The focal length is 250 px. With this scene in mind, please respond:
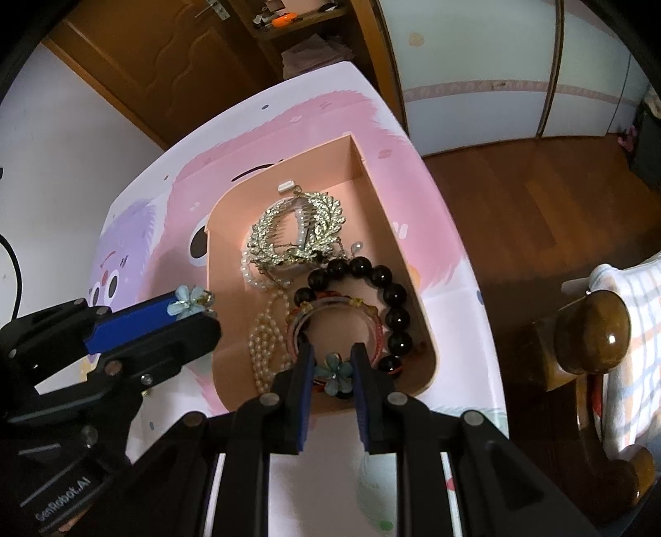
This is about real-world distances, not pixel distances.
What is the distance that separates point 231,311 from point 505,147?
4.343 feet

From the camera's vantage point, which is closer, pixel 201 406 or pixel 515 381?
pixel 201 406

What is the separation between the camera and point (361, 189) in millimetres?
202

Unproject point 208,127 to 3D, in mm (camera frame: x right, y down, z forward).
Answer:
(-229, -294, 364)

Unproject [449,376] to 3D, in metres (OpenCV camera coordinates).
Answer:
(0.073, 0.057, 0.137)

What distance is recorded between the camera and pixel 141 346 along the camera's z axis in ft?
0.229

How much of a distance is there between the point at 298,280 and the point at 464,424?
15.2 cm

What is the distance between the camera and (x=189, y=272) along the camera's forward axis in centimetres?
24.4

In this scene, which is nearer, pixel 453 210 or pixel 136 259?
pixel 136 259

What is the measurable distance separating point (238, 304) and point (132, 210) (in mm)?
408

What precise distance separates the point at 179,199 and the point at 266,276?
0.233 meters

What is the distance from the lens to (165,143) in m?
1.183

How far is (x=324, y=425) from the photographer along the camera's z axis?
0.153 metres

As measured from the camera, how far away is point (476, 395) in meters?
0.127

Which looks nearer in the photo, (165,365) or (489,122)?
(165,365)

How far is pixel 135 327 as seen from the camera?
8.7cm

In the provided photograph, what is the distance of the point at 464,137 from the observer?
86.1 centimetres
